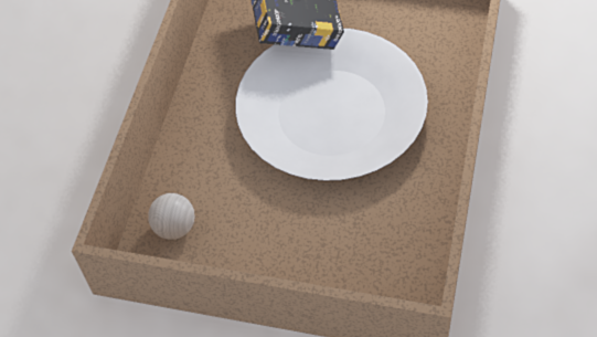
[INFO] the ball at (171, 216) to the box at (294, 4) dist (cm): 23.6
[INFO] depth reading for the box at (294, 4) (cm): 95.2
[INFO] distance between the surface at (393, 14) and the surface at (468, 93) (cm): 12.2
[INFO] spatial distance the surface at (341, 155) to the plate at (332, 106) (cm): 5.6
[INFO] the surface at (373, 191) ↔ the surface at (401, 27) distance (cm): 19.5
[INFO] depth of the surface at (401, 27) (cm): 101.2
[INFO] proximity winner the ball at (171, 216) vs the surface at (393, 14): ball at (171, 216)
